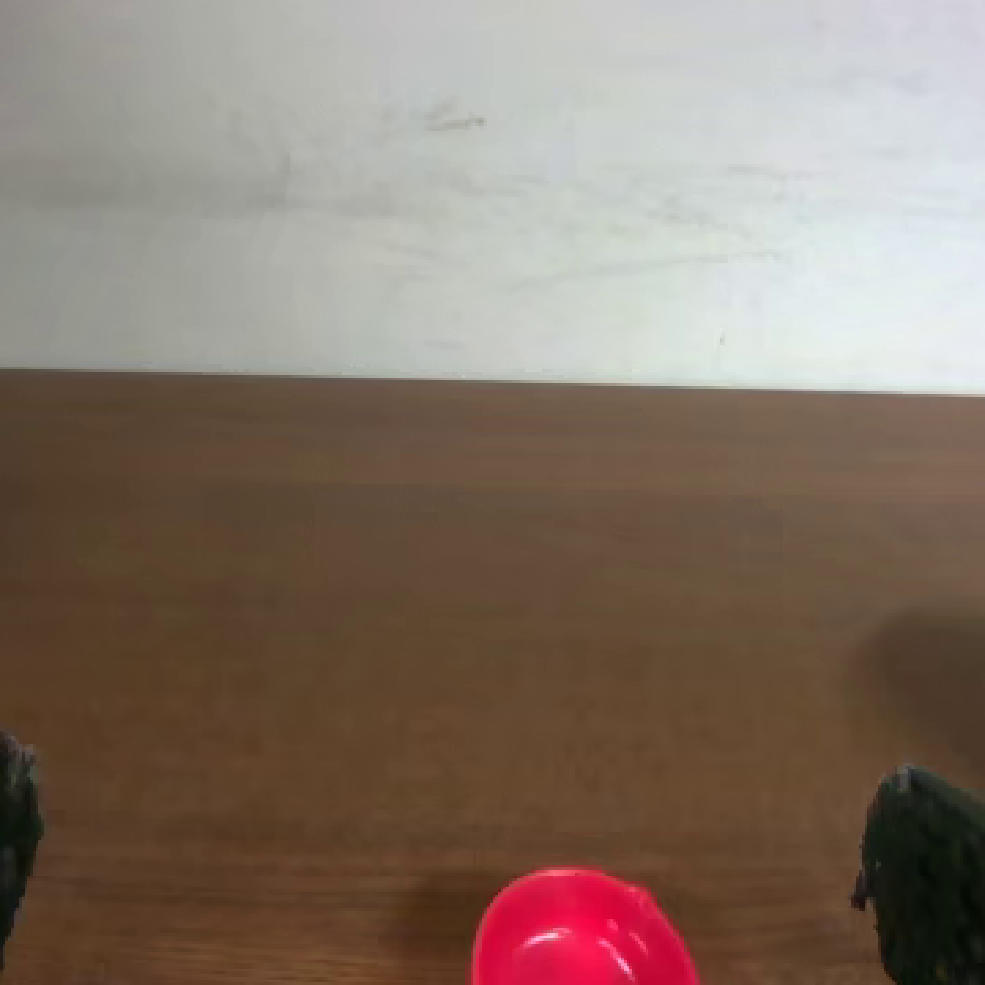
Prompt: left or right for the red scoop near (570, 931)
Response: Right.

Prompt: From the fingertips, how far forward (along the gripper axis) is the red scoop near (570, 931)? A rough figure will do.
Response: Around 10 centimeters.

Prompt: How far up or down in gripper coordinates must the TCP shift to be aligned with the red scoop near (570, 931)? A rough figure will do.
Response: Down: 15 centimeters.

